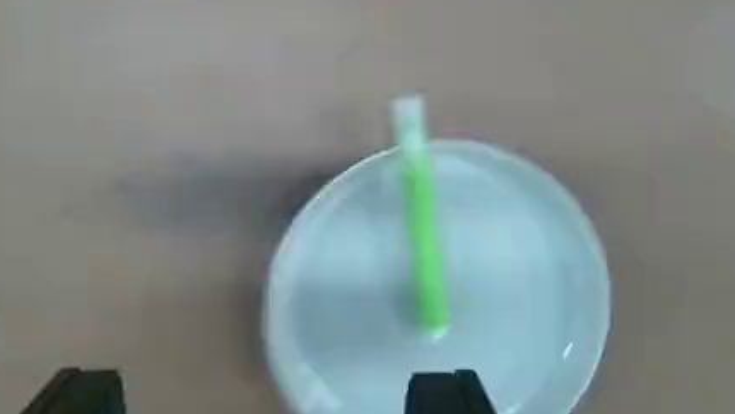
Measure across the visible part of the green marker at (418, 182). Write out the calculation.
Physical span ≈ 13.3 cm
Edges: (407, 97), (438, 336)
Apparent span = sqrt((438 - 407)^2 + (336 - 97)^2) = 241 px
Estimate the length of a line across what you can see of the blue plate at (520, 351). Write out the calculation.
Physical span ≈ 19.2 cm
Edges: (261, 338), (607, 270)
Apparent span = sqrt((607 - 261)^2 + (338 - 270)^2) = 353 px
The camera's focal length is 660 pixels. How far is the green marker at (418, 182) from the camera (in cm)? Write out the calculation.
Depth = focal length * physical span / apparent span = 660 * 13.3 / 241 = 36.4 cm
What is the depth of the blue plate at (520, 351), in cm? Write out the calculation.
Depth = focal length * physical span / apparent span = 660 * 19.2 / 353 = 35.9 cm
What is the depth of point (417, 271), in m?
0.364
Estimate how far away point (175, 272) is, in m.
0.368
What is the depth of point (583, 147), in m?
0.370
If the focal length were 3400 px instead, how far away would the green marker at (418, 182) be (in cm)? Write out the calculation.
Depth = focal length * physical span / apparent span = 3400 * 13.3 / 241 = 187.6 cm
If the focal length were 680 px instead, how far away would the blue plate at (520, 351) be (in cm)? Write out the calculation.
Depth = focal length * physical span / apparent span = 680 * 19.2 / 353 = 37.0 cm
